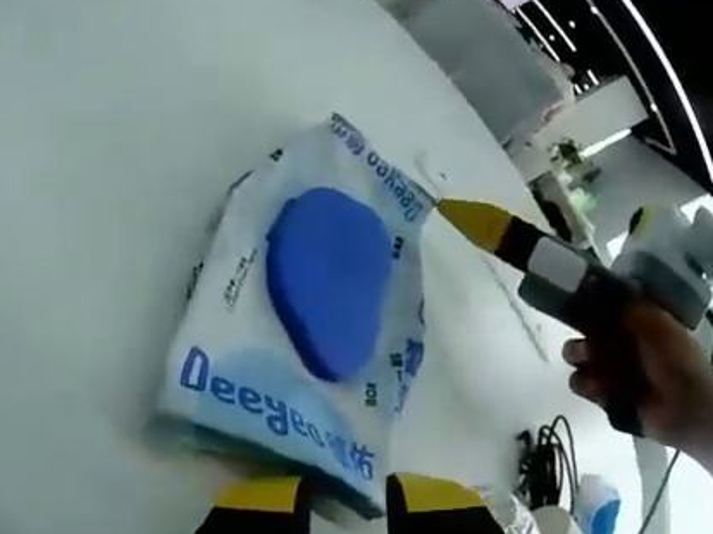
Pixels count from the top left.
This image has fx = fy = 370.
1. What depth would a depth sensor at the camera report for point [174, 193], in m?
0.148
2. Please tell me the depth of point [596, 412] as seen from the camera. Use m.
0.403
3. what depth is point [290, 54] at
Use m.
0.264
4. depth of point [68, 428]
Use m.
0.082
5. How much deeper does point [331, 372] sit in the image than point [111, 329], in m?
0.040
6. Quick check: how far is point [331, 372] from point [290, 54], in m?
0.254
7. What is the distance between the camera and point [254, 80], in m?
0.218
